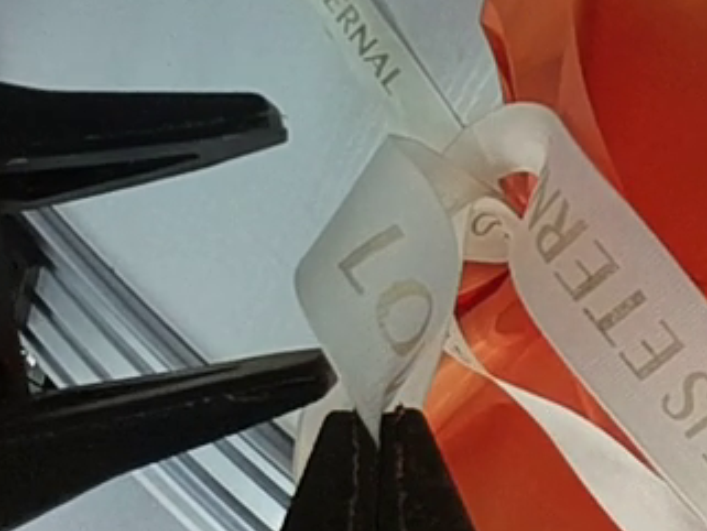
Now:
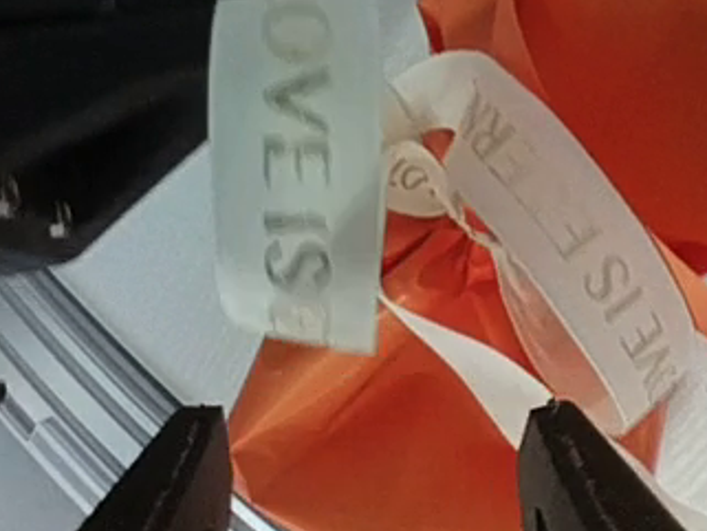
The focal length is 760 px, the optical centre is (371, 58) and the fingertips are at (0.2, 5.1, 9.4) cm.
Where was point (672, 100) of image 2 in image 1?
out of view
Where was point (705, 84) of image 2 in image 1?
out of view
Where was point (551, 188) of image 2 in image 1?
[625, 296]
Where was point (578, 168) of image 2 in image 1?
[657, 271]
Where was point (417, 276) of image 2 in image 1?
[495, 321]
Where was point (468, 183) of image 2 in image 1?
[529, 286]
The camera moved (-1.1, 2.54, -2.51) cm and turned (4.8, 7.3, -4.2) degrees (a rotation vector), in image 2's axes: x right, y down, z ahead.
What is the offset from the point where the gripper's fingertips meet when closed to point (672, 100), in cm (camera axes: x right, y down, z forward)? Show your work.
Same point in image 1: out of view, so can't triangulate
Depth by eye ~ 16.4 cm
Right of the camera ~ 6.9 cm
Down from the camera ~ 0.9 cm
From the fingertips = (right, down, depth) - fingertips = (6.9, 0.9, 16.4) - (0.2, 5.1, 9.4) = (6.7, -4.2, 7.0) cm
Between the fingers? no
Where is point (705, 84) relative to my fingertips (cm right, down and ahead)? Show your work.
Same point in image 1: out of view, so can't triangulate
Depth by eye ~ 16.0 cm
Right of the camera ~ 7.5 cm
Down from the camera ~ 0.6 cm
From the fingertips = (right, down, depth) - fingertips = (7.5, 0.6, 16.0) - (0.2, 5.1, 9.4) = (7.3, -4.5, 6.6) cm
Between the fingers? no
